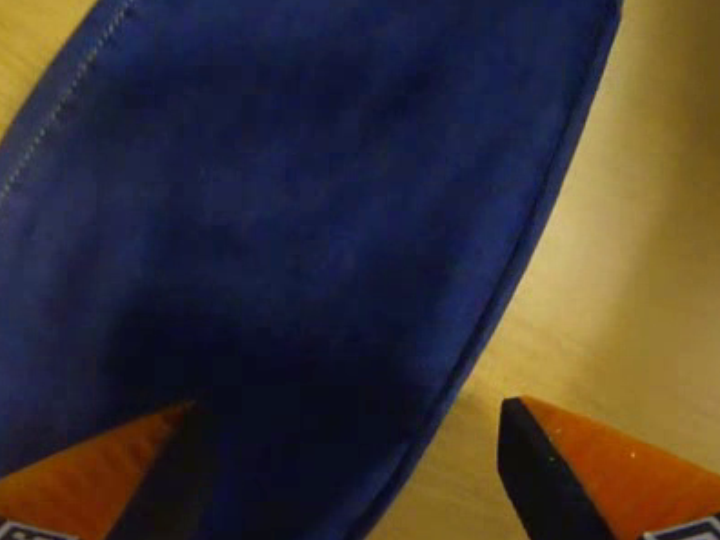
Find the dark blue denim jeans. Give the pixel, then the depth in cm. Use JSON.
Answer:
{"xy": [324, 86], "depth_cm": 17.1}

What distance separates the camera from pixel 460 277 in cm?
17.2

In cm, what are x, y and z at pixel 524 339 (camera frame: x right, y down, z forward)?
(5.1, 2.6, 17.6)

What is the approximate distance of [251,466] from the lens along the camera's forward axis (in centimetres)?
17.3

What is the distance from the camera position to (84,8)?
0.566ft

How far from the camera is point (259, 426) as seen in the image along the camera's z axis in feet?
0.568

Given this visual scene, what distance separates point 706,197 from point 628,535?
13.8 cm

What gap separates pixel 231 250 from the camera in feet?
0.562

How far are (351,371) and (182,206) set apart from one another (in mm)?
76

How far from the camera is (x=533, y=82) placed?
6.74 inches

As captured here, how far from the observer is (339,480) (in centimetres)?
17.5

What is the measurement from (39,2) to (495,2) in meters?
0.170

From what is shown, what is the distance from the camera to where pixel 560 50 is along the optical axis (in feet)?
0.559

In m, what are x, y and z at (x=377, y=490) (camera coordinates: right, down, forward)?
(0.005, 0.081, 0.176)

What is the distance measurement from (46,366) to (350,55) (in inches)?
5.99
